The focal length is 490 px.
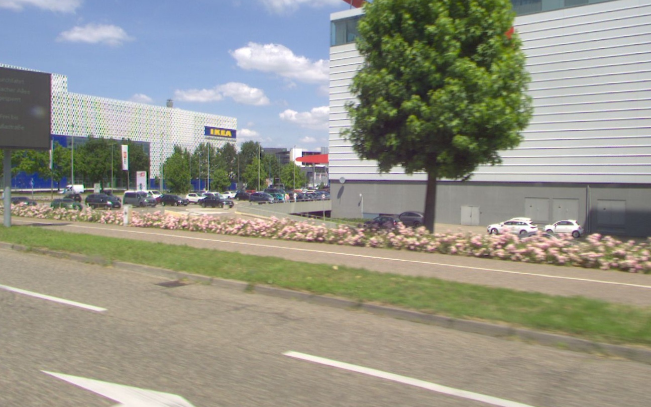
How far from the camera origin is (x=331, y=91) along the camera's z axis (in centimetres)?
6564

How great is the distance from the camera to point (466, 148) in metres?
11.1

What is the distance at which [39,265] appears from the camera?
10204 millimetres

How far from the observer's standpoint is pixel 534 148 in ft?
168

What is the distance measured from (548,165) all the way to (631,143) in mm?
7727

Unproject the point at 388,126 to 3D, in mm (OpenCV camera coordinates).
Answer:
(1607, -1882, 12511)

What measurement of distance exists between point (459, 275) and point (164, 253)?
244 inches

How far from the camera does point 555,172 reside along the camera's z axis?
1971 inches

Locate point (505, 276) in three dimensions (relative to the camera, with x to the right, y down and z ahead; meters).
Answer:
(3.08, 1.19, 8.38)

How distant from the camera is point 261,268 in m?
9.03

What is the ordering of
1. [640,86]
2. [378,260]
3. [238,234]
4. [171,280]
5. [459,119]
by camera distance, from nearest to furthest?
[171,280], [378,260], [459,119], [238,234], [640,86]

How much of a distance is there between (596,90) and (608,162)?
6.97m

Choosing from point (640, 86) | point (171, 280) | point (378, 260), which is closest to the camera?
point (171, 280)

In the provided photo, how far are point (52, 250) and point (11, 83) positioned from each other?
8.63m

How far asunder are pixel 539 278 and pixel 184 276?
6109mm

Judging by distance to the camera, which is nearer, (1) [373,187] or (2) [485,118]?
(2) [485,118]

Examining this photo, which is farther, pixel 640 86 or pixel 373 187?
pixel 373 187

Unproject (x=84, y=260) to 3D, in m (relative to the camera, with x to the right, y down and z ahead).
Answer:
(-5.22, 1.19, 10.96)

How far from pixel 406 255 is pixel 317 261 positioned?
227 centimetres

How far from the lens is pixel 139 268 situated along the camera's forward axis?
9735mm

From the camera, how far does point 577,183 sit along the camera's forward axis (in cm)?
4908

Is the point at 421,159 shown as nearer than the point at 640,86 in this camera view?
Yes

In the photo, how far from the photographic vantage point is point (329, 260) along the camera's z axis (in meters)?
10.2
